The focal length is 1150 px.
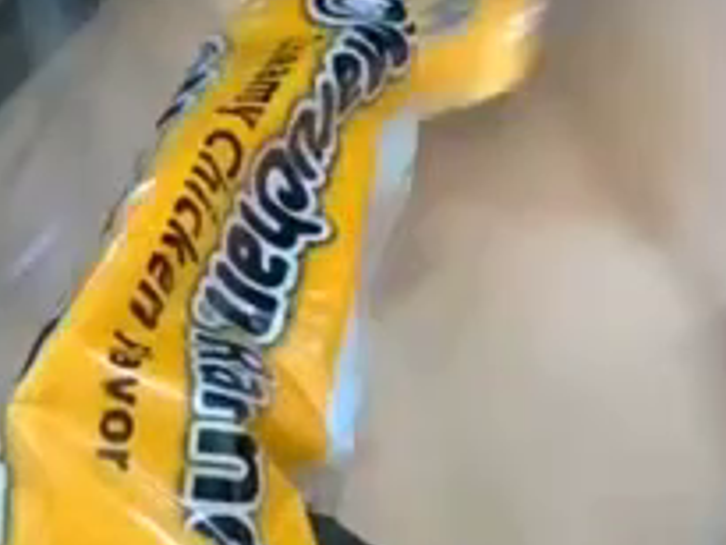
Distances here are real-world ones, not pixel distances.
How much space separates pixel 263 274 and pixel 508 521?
24.3 cm

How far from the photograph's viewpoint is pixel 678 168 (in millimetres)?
353

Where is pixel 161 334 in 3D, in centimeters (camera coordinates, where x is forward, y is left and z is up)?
(9.5, 1.7, -0.5)

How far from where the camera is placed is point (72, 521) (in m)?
0.081

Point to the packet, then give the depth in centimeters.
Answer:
(214, 465), 8.9 centimeters

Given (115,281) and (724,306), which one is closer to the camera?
(115,281)

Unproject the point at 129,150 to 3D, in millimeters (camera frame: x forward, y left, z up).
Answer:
(531, 107, 57)

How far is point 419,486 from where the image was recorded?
35.5 cm

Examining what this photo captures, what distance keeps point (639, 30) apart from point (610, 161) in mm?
44

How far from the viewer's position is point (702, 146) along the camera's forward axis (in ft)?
1.150

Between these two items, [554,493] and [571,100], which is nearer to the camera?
[554,493]

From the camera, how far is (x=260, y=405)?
9.5cm

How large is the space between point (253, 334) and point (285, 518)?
17 mm

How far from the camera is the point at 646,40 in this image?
1.242ft

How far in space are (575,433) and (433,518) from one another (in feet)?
0.154

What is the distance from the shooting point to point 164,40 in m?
0.552

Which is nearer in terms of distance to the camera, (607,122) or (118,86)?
(607,122)

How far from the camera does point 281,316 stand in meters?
0.102
